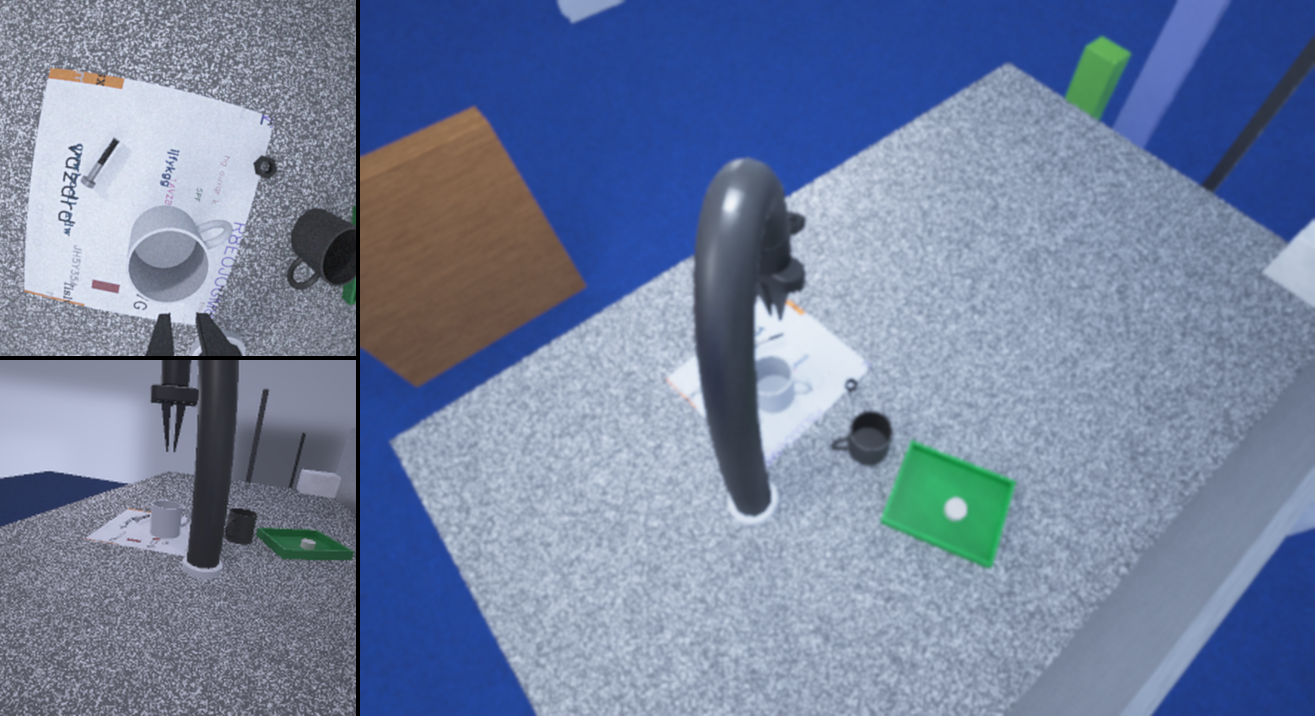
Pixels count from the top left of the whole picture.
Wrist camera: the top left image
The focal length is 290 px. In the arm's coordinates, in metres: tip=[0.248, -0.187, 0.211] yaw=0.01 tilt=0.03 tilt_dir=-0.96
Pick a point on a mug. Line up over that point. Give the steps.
Mug: at (171, 254)
Spot straight below the gripper: (167, 230)
Gap right in the picture ~ 0.011 m
Gap up in the picture ~ -0.064 m
Picture right, in the arm's axes = (cos(yaw), sin(yaw)) = (cos(0.01), sin(0.01)) = (1.000, 0.010)
Picture up, in the arm's axes = (-sin(yaw), cos(yaw)) = (-0.010, 1.000)
Move = gap right * picture right + gap up * picture up = 0.011 * (1.000, 0.010) + (-0.064) * (-0.010, 1.000) = (0.012, -0.064) m
Target = tip + move = (0.248, -0.187) + (0.012, -0.064) = (0.260, -0.251) m
Distance to move = sqrt(0.012**2 + (-0.064)**2) = 0.065 m
Lined up before moving (within 0.02 m)? 0.065 >= 0.02, so no
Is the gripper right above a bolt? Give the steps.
Bolt: at (99, 164)
Spot straight below the gripper: (167, 230)
Gap right in the picture ~ -0.075 m
Gap up in the picture ~ 0.055 m
Picture right, in the arm's axes = (cos(yaw), sin(yaw)) = (cos(0.01), sin(0.01)) = (1.000, 0.010)
Picture up, in the arm's axes = (-sin(yaw), cos(yaw)) = (-0.010, 1.000)
Move = gap right * picture right + gap up * picture up = -0.075 * (1.000, 0.010) + 0.055 * (-0.010, 1.000) = (-0.076, 0.054) m
Target = tip + move = (0.248, -0.187) + (-0.076, 0.054) = (0.172, -0.133) m
Distance to move = sqrt((-0.076)**2 + 0.054**2) = 0.093 m
Lined up (within 0.02 m)? 0.093 >= 0.02, so no
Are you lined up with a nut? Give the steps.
Nut: at (271, 166)
Spot straight below the gripper: (167, 230)
Gap right in the picture ~ 0.137 m
Gap up in the picture ~ 0.056 m
Picture right, in the arm's axes = (cos(yaw), sin(yaw)) = (cos(0.01), sin(0.01)) = (1.000, 0.010)
Picture up, in the arm's axes = (-sin(yaw), cos(yaw)) = (-0.010, 1.000)
Move = gap right * picture right + gap up * picture up = 0.137 * (1.000, 0.010) + 0.056 * (-0.010, 1.000) = (0.136, 0.057) m
Target = tip + move = (0.248, -0.187) + (0.136, 0.057) = (0.384, -0.130) m
Distance to move = sqrt(0.136**2 + 0.057**2) = 0.147 m
Lined up (within 0.02 m)? 0.147 >= 0.02, so no
